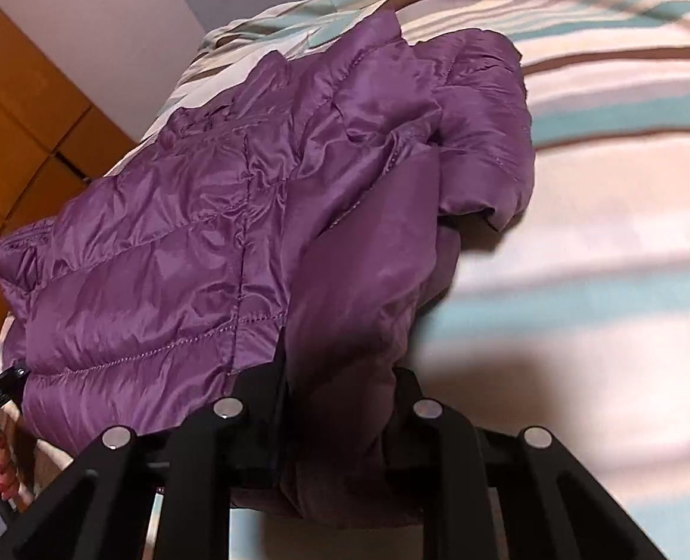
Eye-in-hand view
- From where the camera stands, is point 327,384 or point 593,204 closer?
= point 327,384
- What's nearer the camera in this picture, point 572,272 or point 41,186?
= point 572,272
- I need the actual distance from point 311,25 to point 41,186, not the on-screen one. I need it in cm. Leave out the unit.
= 131.6
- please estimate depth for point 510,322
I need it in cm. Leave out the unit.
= 13.6
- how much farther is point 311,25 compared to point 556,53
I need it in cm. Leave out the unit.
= 45.1
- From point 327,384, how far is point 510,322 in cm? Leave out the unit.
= 8.2
